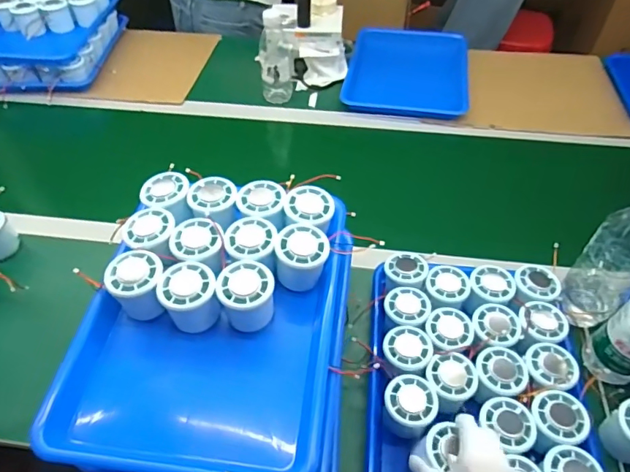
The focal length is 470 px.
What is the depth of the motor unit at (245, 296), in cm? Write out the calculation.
Edge pixels: (245, 259), (245, 332)
Physical size ≈ 7.7 cm
Size in pixels = 332 − 259 = 73 px
Distance = focal length × physical size ÷ size in pixels = 470 × 7.7 ÷ 73 = 49.6 cm
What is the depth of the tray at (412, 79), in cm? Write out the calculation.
Edge pixels: (342, 84), (469, 84)
Physical size ≈ 28.0 cm
Size in pixels = 469 − 342 = 127 px
Distance = focal length × physical size ÷ size in pixels = 470 × 28.0 ÷ 127 = 103.6 cm
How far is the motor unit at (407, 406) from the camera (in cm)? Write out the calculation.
Edge pixels: (411, 374), (411, 439)
Physical size ≈ 7.4 cm
Size in pixels = 439 − 374 = 65 px
Distance = focal length × physical size ÷ size in pixels = 470 × 7.4 ÷ 65 = 53.5 cm
